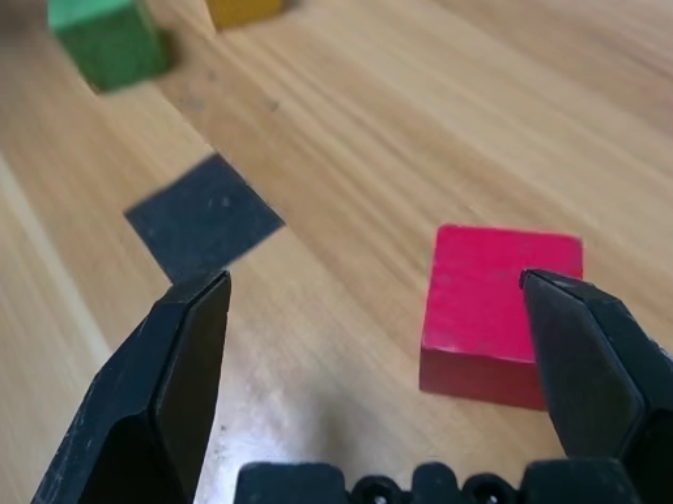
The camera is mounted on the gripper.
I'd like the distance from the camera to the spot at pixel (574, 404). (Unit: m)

Approximately 0.098 meters

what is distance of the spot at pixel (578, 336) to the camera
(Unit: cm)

Approximately 9.8 centimeters

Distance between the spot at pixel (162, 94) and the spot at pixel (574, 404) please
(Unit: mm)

Approximately 231 millimeters

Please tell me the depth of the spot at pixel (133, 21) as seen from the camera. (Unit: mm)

Approximately 238 millimeters

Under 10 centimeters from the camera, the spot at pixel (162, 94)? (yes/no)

No

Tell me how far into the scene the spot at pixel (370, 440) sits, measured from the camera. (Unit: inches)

Approximately 6.0 inches

